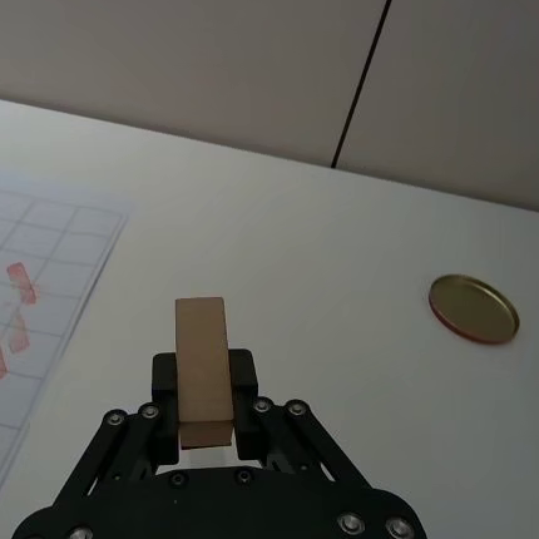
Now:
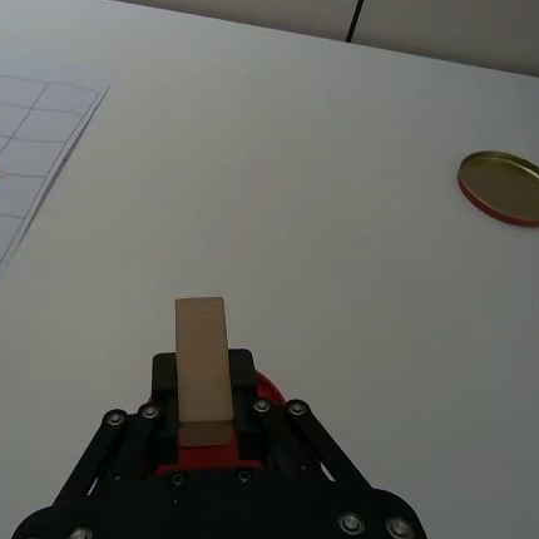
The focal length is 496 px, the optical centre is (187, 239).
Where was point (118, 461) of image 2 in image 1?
on the gripper
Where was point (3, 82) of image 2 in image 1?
[39, 205]
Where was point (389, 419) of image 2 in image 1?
hidden
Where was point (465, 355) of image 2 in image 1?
[439, 463]
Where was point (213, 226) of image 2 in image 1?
hidden
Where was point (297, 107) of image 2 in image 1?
[292, 231]
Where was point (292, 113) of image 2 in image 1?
[288, 237]
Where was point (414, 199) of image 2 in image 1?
[392, 319]
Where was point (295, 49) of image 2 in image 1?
[288, 176]
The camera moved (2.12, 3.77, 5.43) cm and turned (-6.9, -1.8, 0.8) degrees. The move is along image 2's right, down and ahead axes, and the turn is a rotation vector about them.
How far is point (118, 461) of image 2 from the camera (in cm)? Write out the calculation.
Match in image 1: it moves with the camera, so can't triangulate
Depth by eye ≈ 13.5 cm
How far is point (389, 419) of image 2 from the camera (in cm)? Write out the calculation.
Match in image 1: hidden, so can't triangulate
Depth by eye ≈ 22.4 cm
